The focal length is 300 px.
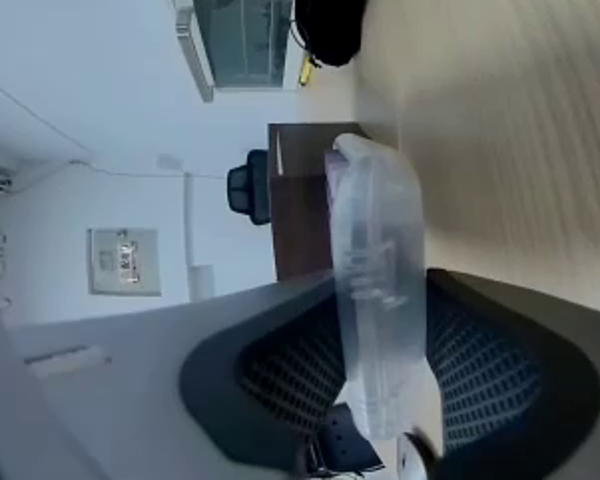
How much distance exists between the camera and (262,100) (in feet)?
4.459

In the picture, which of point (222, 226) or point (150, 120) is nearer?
point (150, 120)

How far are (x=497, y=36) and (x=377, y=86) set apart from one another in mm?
164

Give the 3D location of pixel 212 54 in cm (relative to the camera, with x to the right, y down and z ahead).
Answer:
(-20.1, -35.6, 55.6)

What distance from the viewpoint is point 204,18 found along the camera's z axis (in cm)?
44.2

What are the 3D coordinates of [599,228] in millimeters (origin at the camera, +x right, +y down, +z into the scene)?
(99, 5, 74)

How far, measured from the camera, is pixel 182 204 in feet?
7.557

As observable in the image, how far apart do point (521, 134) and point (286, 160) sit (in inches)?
7.00

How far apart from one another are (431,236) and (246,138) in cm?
183.7

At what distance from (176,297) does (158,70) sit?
166.2cm

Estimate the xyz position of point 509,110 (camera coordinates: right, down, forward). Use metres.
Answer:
(0.091, -0.053, 0.103)

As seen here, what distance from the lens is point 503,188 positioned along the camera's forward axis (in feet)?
0.393

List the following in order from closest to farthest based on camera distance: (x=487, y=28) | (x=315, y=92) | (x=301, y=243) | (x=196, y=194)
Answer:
(x=487, y=28)
(x=301, y=243)
(x=315, y=92)
(x=196, y=194)

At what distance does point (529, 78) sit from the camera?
8.6 cm

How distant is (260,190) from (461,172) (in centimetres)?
208.7

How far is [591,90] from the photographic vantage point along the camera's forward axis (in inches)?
2.39

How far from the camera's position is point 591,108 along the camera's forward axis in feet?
0.208

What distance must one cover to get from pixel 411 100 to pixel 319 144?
101 mm

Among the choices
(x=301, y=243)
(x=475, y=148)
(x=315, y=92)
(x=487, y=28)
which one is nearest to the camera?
(x=487, y=28)

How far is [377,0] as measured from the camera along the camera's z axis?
0.701 ft

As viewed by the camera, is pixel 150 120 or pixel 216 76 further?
pixel 150 120

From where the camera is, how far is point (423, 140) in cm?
18.6

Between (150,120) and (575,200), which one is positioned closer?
(575,200)
